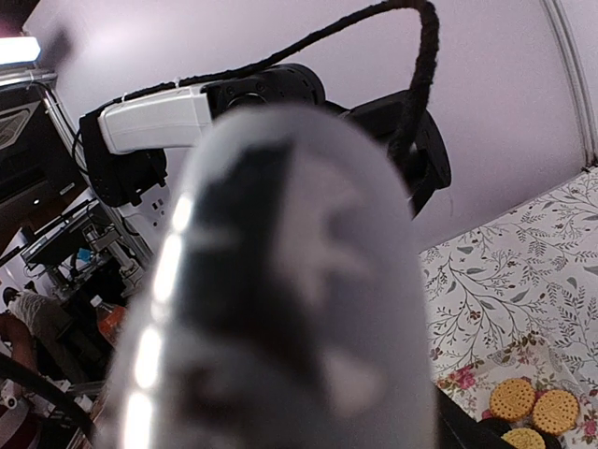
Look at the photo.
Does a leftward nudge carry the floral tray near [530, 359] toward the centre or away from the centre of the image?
toward the centre
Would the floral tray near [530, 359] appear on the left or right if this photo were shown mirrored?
left
